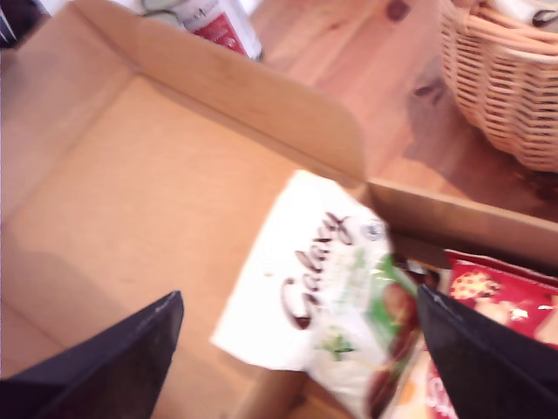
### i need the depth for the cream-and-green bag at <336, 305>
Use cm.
22.4cm

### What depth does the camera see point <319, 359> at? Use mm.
229mm

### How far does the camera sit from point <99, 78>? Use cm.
30.6cm

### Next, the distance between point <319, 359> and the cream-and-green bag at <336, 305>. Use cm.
3.3cm

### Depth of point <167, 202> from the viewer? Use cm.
27.5cm

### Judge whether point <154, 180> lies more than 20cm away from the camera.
Yep

